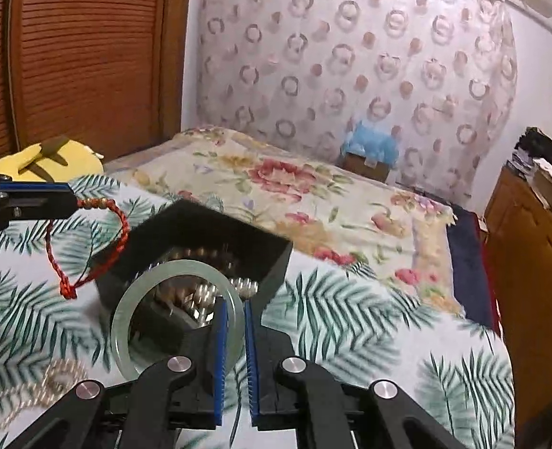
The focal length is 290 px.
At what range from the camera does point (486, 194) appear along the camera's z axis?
1.725m

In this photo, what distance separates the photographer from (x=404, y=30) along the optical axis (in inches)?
57.76

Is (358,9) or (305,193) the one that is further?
(358,9)

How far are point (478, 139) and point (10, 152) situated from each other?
95.34 inches

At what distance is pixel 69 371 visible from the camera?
16.5 cm

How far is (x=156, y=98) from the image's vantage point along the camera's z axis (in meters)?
1.208

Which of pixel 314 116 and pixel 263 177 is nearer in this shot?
pixel 263 177

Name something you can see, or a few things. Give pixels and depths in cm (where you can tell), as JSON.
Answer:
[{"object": "pale green bangle", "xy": [175, 316]}, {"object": "black box", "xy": [275, 267], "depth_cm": 23.2}]

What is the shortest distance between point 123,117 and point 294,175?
76.8cm

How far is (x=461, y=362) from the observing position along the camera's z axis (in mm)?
232

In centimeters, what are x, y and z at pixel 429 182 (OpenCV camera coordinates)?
(107.9, -29.3, 184.4)

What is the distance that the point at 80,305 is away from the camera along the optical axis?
0.221m

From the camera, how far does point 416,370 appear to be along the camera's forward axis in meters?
0.224

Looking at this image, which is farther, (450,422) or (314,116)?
(314,116)

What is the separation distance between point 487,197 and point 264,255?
84.83 inches

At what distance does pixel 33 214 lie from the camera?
0.392ft

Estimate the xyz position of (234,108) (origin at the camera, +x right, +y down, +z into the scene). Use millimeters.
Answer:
(-299, -890, 2113)

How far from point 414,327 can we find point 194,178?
0.935 meters
